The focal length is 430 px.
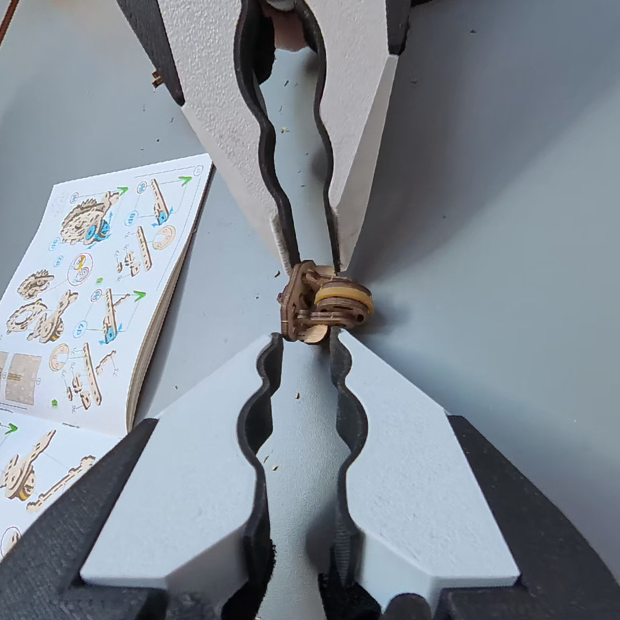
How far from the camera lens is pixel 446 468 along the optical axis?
7.8 centimetres

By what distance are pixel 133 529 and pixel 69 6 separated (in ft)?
1.650

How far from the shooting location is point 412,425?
89 millimetres

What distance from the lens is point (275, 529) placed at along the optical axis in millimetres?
140

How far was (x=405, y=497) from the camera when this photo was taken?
0.236 feet

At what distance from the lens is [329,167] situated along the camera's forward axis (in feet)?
0.488

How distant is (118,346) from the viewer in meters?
0.202

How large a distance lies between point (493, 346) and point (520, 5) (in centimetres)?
14.4

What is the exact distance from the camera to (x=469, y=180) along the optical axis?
6.54 inches

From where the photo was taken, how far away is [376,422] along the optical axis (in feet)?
0.297

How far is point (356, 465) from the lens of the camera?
7.9 cm

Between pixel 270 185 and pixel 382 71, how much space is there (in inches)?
1.79

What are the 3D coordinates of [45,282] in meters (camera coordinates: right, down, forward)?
(-0.159, -0.014, 0.262)

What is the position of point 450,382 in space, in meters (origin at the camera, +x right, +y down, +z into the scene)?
(0.046, 0.025, 0.137)

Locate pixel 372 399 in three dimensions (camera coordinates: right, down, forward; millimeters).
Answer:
(15, 22, 98)

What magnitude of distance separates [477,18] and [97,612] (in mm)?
237
